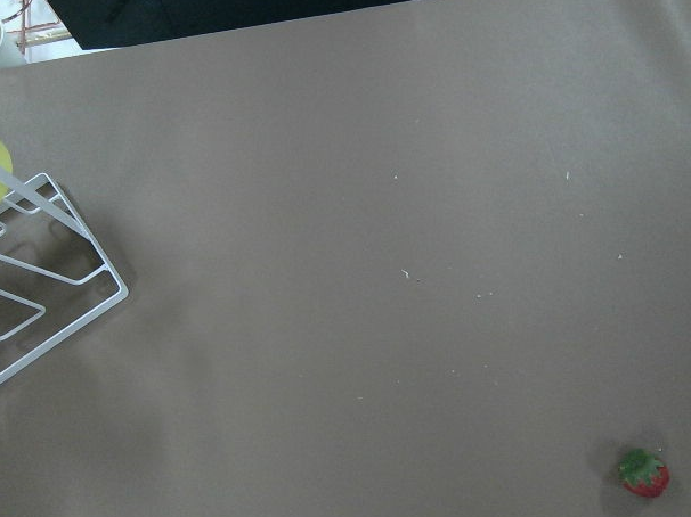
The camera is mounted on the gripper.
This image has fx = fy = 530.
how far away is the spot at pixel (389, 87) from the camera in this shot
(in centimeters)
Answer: 48.2 cm
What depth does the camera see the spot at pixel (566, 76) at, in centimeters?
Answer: 48.3 cm
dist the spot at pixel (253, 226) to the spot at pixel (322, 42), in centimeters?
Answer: 19.0 cm
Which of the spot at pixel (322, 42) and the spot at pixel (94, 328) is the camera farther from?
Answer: The spot at pixel (322, 42)
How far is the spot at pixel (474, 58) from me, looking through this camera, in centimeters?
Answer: 48.9 cm
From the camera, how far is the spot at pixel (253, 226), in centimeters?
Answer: 44.4 cm
